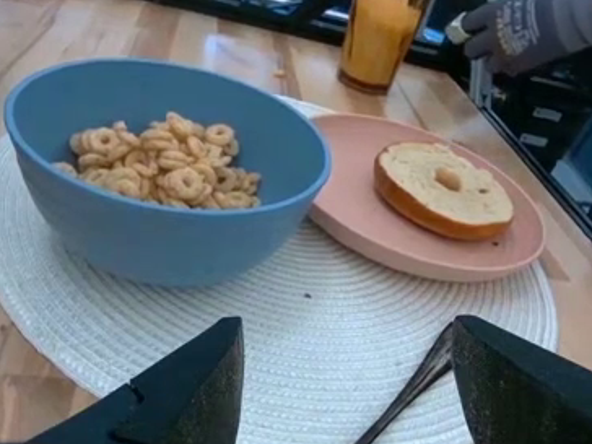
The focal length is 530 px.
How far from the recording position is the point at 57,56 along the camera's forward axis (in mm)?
462

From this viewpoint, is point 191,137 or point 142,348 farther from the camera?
point 191,137

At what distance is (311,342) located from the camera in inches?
10.28

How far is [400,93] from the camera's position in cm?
60.4

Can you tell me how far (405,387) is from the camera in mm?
249

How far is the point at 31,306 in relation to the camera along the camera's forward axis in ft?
0.782

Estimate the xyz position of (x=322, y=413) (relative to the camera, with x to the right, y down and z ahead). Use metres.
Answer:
(0.012, 0.085, 0.228)

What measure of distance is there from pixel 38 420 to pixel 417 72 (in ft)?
2.024

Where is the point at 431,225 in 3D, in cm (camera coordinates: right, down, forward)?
(9.1, 0.2, 35.2)

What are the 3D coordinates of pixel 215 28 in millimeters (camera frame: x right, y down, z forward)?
(-94, -226, 628)

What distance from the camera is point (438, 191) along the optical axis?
37.2 cm

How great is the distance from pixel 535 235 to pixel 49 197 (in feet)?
1.015

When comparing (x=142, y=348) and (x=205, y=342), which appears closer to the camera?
(x=205, y=342)

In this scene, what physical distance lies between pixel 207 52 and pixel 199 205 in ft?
1.094

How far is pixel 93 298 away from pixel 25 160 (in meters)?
0.073

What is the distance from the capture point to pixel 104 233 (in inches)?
8.51

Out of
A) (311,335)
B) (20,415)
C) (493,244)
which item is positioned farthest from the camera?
(493,244)

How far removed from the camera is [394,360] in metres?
0.264

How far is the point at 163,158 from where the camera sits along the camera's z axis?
27.6cm

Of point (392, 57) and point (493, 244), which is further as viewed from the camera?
point (392, 57)

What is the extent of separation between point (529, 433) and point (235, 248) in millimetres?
168

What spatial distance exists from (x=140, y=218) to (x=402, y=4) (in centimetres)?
42.0

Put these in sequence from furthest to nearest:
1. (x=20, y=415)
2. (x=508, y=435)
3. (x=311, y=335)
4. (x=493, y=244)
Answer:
(x=493, y=244)
(x=311, y=335)
(x=20, y=415)
(x=508, y=435)
